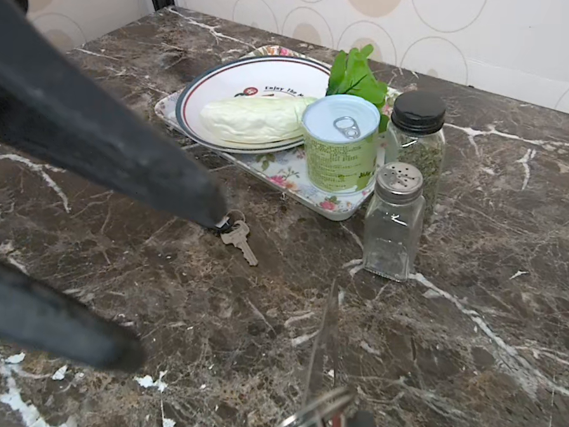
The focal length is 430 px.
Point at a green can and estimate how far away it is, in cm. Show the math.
Pixel: (340, 121)
Edge pixels: (340, 94), (340, 192)
Size in pixels = 192 - 94 = 98 px
True size: about 9.0 cm
Depth = focal length * true size / size in pixels = 430 * 9.0 / 98 = 39.5 cm
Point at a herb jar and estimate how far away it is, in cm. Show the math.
Pixel: (416, 145)
Edge pixels: (385, 152), (444, 157)
Size in pixels = sqrt((444 - 385)^2 + (157 - 152)^2) = 59 px
True size: about 4.9 cm
Depth = focal length * true size / size in pixels = 430 * 4.9 / 59 = 35.7 cm
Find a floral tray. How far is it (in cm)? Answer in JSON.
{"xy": [276, 168], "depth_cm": 45.1}
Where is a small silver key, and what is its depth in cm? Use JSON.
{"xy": [238, 237], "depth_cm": 38.7}
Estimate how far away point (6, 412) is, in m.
0.284
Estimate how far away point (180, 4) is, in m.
0.831
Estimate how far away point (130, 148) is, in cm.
6.7
